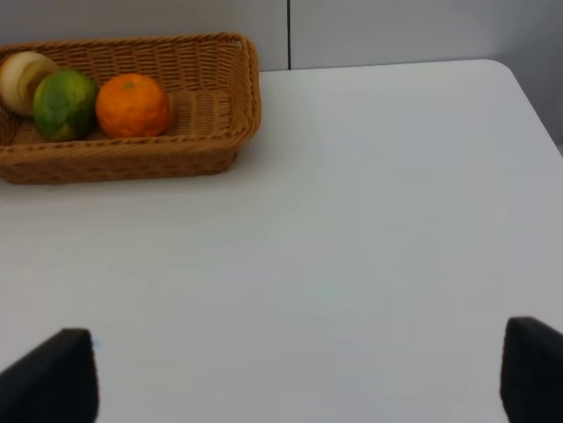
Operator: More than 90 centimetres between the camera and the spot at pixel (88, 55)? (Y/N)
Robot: N.
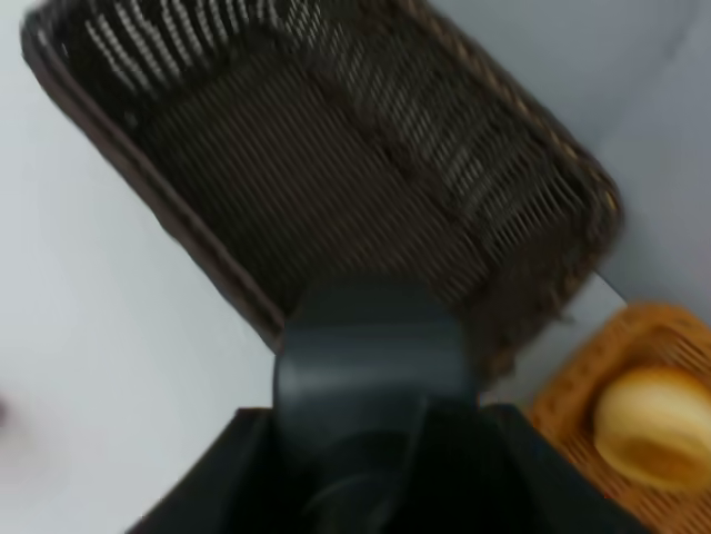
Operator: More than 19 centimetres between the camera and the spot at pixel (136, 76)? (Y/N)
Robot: Y.
